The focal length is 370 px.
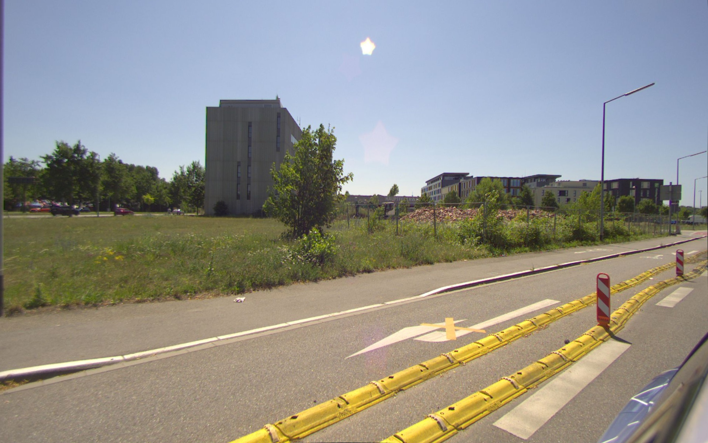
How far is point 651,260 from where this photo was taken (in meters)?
14.1

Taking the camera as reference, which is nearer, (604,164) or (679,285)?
(679,285)

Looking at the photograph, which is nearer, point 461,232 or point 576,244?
point 461,232

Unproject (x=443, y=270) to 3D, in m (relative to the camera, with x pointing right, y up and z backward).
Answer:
(2.51, -1.36, -9.79)

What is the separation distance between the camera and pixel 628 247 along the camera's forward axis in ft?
64.2

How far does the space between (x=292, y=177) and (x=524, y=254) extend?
9.74 meters

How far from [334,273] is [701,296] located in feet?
24.3

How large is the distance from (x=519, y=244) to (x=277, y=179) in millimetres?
11227

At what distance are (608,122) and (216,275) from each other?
24.4 metres

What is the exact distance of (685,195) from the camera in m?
35.7

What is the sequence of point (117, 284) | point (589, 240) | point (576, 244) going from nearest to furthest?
point (117, 284) < point (576, 244) < point (589, 240)

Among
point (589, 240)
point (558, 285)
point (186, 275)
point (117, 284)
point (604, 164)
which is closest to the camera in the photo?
point (117, 284)

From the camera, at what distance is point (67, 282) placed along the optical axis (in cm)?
630

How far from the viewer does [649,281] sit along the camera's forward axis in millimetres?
9064

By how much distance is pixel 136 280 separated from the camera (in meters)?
6.67

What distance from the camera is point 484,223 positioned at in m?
14.5

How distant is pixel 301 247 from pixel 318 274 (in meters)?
1.30

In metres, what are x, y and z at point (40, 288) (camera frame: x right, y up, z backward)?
(-4.62, -1.02, -5.47)

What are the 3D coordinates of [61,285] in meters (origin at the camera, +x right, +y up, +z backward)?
(-4.80, -1.09, -6.10)

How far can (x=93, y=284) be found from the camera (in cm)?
642

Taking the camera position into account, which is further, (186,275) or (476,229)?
(476,229)

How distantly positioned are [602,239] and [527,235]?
937 centimetres

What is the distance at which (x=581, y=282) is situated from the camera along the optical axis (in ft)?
28.8
